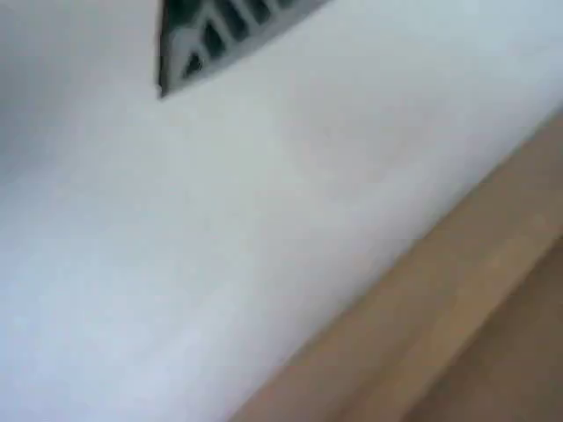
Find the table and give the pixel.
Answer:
(458, 334)

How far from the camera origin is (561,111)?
0.407 ft
